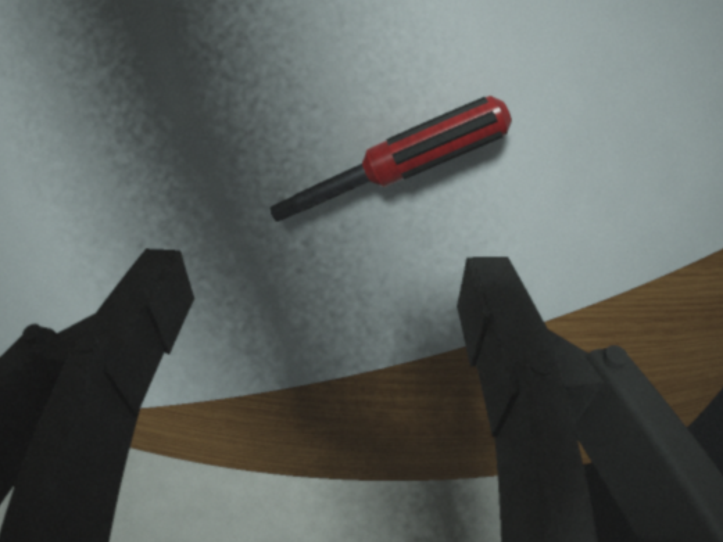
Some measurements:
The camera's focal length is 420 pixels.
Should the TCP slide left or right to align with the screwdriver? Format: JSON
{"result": "right"}
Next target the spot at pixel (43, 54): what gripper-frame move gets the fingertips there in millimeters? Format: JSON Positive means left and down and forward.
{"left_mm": 107, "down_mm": -54, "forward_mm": 53}
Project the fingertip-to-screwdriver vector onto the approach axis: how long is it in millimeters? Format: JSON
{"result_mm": 39}
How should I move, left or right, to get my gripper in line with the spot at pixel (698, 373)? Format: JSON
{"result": "right"}
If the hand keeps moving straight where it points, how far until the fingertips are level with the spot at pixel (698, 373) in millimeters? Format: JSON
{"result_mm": 57}
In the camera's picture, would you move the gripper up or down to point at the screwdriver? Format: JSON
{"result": "up"}
